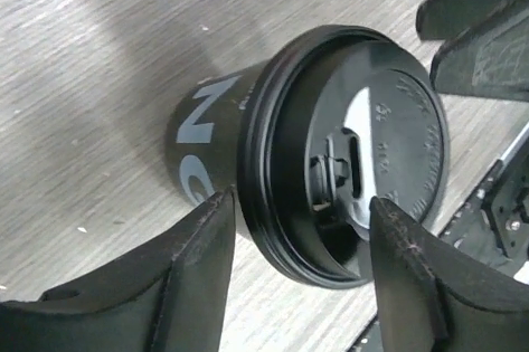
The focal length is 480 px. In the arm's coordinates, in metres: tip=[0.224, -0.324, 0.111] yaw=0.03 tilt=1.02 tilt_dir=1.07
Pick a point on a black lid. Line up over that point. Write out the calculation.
Black lid: at (342, 143)
Spot straight below the gripper: (300, 204)
Offset right in the picture: about 0.007 m
Offset up in the picture: about 0.020 m
Picture right, in the arm's axes = (cos(yaw), sin(yaw)) = (cos(0.03), sin(0.03)) = (1.000, 0.030)
Picture up, in the arm's axes = (-sin(yaw), cos(yaw)) = (-0.030, 1.000)
Move = offset right * picture right + offset up * picture up = 0.007 * (1.000, 0.030) + 0.020 * (-0.030, 1.000) = (0.006, 0.020) m
Target = tip + move = (0.224, -0.324) + (0.006, 0.020) = (0.230, -0.304) m
Distance to move = sqrt(0.006^2 + 0.020^2) = 0.021 m
Lined up before the move (within 0.02 m)? 0.021 >= 0.02, so no
